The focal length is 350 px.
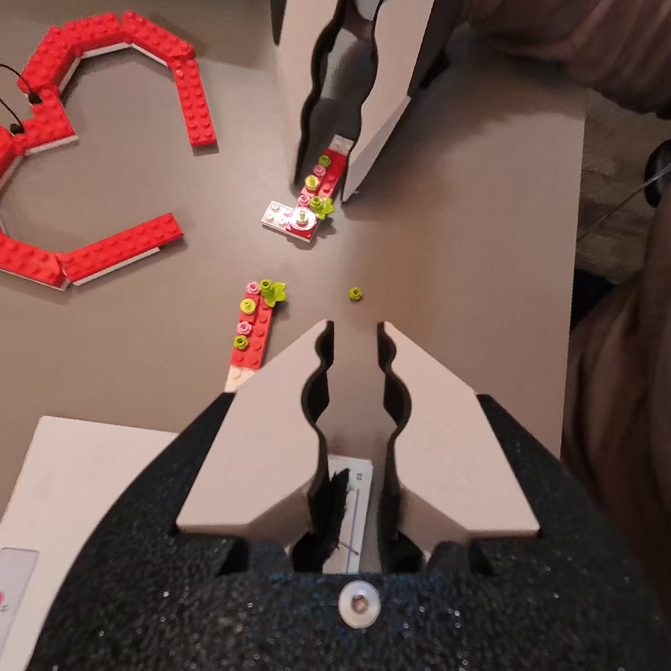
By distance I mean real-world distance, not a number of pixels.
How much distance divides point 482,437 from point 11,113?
329 millimetres

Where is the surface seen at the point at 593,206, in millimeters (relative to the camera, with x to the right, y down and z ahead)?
(889, -435, 1181)

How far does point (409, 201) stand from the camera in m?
0.236

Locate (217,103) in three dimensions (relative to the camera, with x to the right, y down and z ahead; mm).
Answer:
(-76, -153, 252)

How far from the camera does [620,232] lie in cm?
115.0

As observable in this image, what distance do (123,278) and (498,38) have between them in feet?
1.015

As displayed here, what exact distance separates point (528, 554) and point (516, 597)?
0.037ft

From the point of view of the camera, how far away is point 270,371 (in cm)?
10.4

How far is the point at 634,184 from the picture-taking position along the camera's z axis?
1.219 meters

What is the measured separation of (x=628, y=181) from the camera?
1.220m

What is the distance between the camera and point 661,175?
0.257 meters

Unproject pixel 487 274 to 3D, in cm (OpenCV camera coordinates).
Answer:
(9.9, -3.8, 22.2)

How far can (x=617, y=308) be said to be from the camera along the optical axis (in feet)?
0.816

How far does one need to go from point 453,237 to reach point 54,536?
271 mm

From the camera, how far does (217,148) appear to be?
24.2 centimetres

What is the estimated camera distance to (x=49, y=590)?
6.34 inches

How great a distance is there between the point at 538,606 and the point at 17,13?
41.2 cm

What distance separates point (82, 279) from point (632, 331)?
13.26 inches
